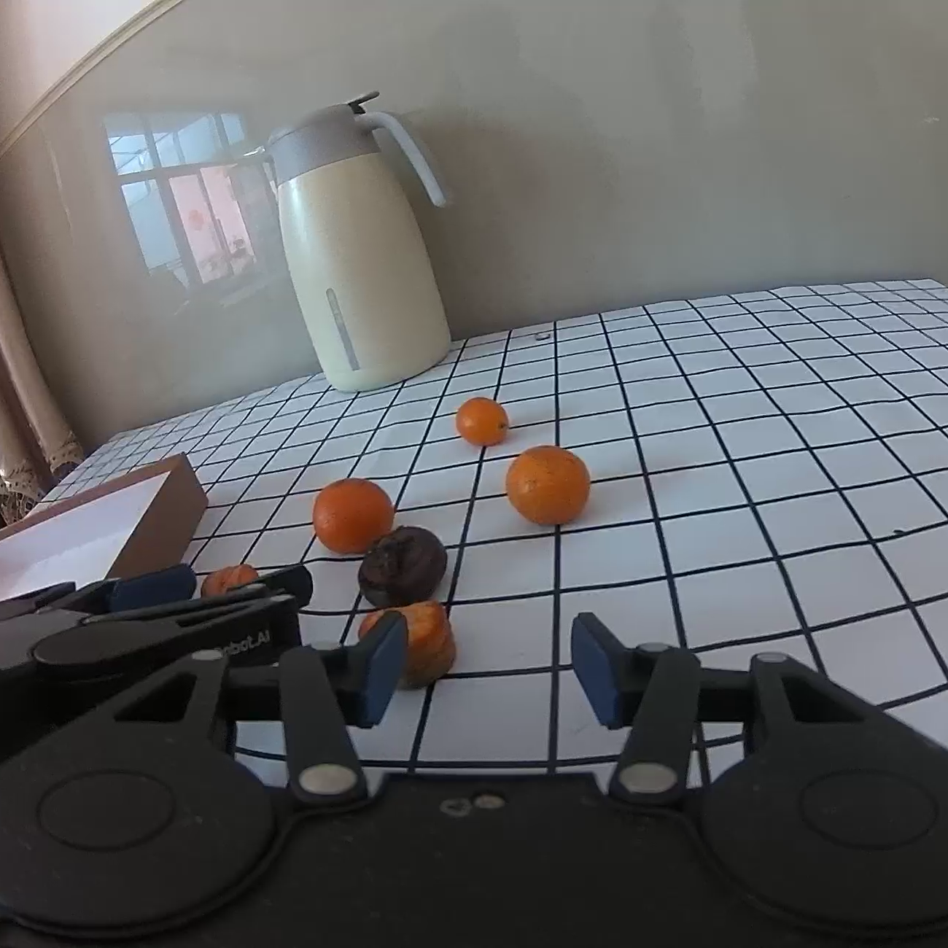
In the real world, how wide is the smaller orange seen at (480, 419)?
About 3.4cm.
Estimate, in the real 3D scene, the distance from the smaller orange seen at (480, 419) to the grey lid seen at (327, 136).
About 29.9cm.
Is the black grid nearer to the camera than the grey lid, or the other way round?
The black grid.
